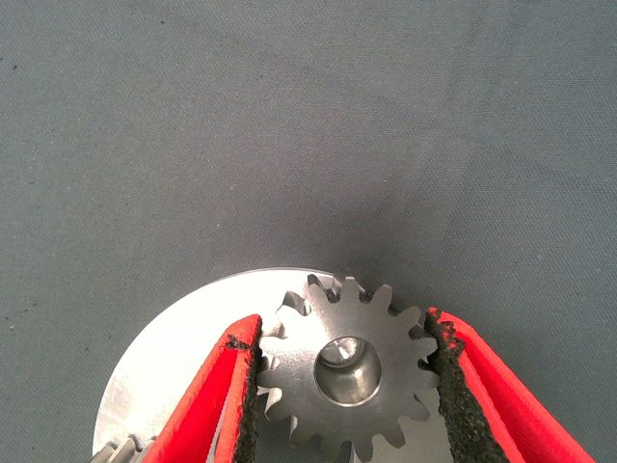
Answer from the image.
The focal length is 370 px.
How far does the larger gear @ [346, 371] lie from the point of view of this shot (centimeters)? About 8.6 cm from the camera.
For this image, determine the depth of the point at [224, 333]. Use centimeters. Depth: 8.1 cm.
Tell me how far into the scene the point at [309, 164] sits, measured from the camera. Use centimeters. 13.6 cm or so.
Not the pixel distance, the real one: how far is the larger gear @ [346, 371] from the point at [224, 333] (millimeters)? I get 29 mm.
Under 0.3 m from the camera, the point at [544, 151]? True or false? true
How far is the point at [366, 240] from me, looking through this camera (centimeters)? 13.6 cm or so.
